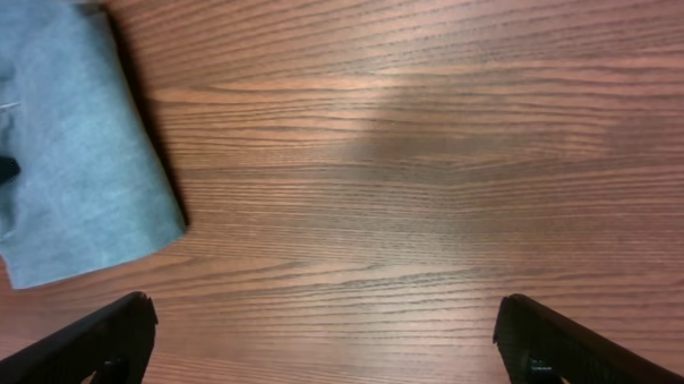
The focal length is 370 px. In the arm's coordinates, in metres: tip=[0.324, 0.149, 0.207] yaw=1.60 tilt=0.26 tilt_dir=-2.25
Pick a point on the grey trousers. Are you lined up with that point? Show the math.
Grey trousers: pixel (83, 214)
Going straight down, the gripper lands at: (379, 154)
Offset right in the picture ~ -0.264 m
Offset up in the picture ~ -0.060 m
Picture right, in the arm's axes = (cos(yaw), sin(yaw)) = (cos(1.60), sin(1.60)) = (-0.029, 1.000)
Picture up, in the arm's axes = (-sin(yaw), cos(yaw)) = (-1.000, -0.029)
Move = offset right * picture right + offset up * picture up = -0.264 * (-0.029, 1.000) + (-0.060) * (-1.000, -0.029) = (0.068, -0.262) m
Goal = tip + move = (0.324, 0.149) + (0.068, -0.262) = (0.392, -0.113) m
Length of the move = sqrt(0.068**2 + (-0.262)**2) = 0.271 m
Lined up (within 0.02 m)? 0.271 >= 0.02, so no
